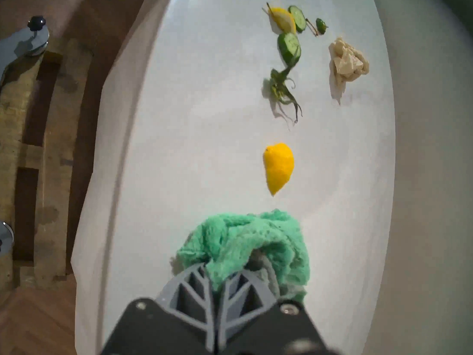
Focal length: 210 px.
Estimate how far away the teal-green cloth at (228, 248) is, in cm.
12.1
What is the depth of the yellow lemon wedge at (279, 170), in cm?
16.1
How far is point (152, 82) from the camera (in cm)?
9.5
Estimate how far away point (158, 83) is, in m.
0.097
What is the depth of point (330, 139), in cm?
23.5
